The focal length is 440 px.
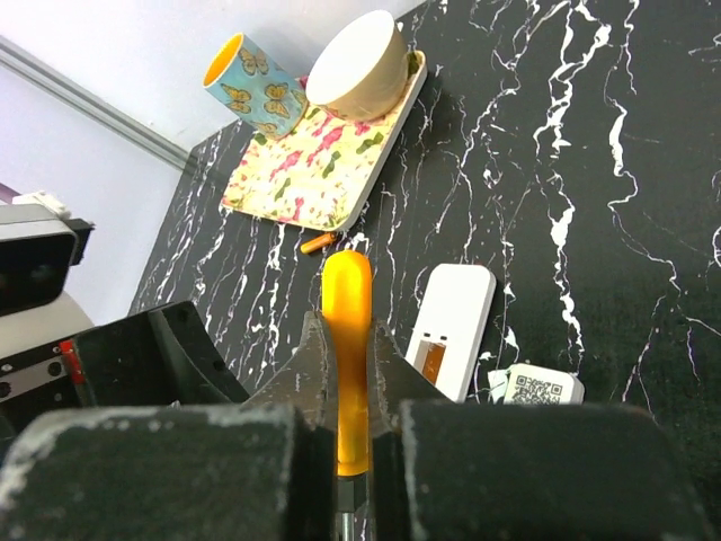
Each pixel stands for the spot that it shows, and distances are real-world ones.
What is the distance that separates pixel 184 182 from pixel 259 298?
0.45 m

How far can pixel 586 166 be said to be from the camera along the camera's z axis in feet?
0.97

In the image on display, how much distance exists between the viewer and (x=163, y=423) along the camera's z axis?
34 millimetres

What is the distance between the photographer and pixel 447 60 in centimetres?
44.3

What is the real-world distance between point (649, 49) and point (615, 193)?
11.3 cm

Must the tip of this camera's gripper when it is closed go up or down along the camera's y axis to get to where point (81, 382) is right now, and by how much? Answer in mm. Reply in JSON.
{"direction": "down", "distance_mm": 28}

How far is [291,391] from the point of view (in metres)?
0.09

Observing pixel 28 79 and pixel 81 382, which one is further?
pixel 28 79

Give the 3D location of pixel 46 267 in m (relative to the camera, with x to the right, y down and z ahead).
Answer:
(-0.137, -0.003, 0.188)

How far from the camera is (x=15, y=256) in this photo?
0.17 m

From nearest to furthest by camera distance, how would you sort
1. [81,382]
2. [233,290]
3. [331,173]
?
[81,382] → [331,173] → [233,290]

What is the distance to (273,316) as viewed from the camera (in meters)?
0.47

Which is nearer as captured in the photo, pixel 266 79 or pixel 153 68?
pixel 266 79

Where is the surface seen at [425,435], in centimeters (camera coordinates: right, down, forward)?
(0.6, 1.5, 4.2)

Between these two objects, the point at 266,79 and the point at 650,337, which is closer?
the point at 650,337

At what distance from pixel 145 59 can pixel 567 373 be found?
2.475ft

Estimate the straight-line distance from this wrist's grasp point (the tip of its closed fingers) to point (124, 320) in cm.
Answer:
13.2

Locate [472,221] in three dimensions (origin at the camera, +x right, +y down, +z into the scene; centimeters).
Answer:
(8.3, -4.1, 34.0)

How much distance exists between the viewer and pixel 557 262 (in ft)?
0.93

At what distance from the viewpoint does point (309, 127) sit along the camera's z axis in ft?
1.87

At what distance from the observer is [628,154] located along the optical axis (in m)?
0.28

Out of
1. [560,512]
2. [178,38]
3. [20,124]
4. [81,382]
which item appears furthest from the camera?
[20,124]

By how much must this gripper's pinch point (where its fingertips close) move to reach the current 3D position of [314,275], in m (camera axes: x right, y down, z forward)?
(-0.049, -0.019, 0.295)

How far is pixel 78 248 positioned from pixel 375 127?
33.9 centimetres

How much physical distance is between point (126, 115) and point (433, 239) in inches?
28.60

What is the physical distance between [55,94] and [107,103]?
0.258ft

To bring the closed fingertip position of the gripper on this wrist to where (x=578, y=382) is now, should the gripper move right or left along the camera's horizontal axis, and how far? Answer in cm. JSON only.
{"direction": "right", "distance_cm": 11.5}
